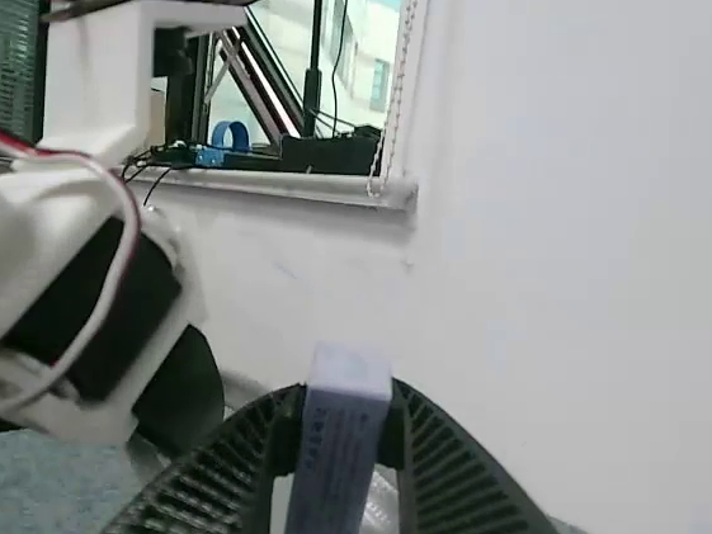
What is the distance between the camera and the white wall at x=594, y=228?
About 460 mm
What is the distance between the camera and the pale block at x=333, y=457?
About 121 mm
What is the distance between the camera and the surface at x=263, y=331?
About 861 mm
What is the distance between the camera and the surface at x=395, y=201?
About 632 mm
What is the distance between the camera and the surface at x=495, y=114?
About 542 mm
